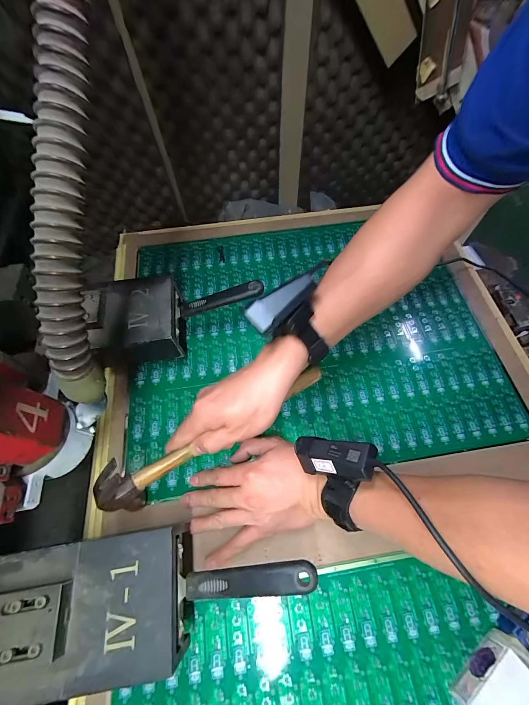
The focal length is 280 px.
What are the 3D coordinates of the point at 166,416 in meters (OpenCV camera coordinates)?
(-0.136, 0.091, 0.391)

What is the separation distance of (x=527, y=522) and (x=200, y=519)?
0.977ft

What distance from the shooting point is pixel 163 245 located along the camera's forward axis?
1.801 ft

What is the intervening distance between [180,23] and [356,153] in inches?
17.28

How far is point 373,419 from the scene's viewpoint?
1.248 ft

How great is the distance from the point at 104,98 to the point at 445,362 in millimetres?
781

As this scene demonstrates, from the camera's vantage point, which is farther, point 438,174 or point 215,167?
point 215,167

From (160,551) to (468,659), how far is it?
1.071 ft

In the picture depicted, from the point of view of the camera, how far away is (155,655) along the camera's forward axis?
0.713 feet

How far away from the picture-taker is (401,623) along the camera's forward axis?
0.921 feet

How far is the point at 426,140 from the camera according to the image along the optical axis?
0.702 m

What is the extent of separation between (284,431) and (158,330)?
0.693 feet

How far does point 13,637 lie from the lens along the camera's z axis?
21.6cm

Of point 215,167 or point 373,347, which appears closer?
point 373,347

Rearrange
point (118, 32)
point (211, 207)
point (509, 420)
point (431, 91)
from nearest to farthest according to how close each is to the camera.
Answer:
point (509, 420), point (431, 91), point (118, 32), point (211, 207)

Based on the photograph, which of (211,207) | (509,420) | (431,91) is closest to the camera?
(509,420)

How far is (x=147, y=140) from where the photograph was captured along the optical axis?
66.5cm

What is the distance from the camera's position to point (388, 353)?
42.6 cm

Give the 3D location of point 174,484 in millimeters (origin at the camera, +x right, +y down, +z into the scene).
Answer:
(-113, 169, 352)

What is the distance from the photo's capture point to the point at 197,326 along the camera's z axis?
45.7 cm

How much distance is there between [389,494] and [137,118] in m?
0.810

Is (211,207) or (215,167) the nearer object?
(215,167)

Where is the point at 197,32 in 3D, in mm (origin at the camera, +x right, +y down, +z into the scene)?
(-115, -550, 513)
